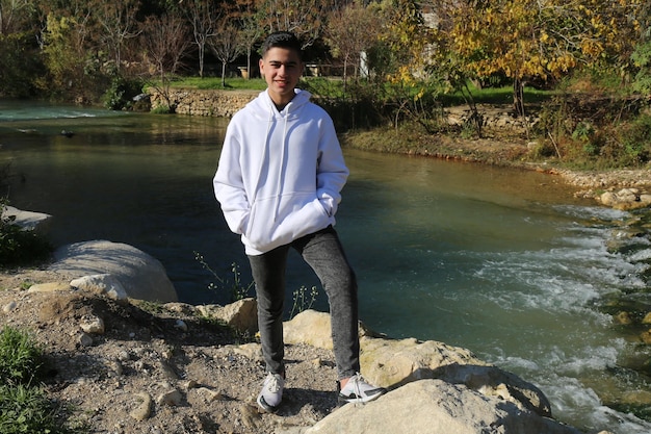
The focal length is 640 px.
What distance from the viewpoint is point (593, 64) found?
1488 cm

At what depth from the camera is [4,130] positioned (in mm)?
19594

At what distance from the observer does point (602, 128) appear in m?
15.8

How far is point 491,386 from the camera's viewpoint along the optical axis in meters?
3.44

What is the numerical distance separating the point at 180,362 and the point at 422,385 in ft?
5.30

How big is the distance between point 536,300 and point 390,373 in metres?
4.19

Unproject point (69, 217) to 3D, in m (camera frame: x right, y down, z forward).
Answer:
(-4.01, 0.00, 10.09)

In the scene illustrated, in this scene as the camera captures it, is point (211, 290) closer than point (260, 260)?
No

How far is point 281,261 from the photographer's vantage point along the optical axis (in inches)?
118

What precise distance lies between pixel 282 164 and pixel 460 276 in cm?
544

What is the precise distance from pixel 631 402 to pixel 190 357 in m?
3.60

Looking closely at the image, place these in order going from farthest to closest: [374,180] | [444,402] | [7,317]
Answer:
[374,180], [7,317], [444,402]

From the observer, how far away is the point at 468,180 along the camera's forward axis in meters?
14.0

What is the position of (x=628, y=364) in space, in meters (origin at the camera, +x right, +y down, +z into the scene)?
(2.73, 1.33, 5.81)

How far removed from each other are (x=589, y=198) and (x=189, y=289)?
8413mm

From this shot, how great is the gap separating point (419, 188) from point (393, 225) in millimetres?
3075

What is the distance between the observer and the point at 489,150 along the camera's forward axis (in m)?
16.9

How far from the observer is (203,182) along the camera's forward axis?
13180mm

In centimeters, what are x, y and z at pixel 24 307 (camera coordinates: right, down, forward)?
(-181, 54, 387)

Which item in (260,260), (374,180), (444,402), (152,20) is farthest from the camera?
(152,20)

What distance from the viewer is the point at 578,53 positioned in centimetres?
1488
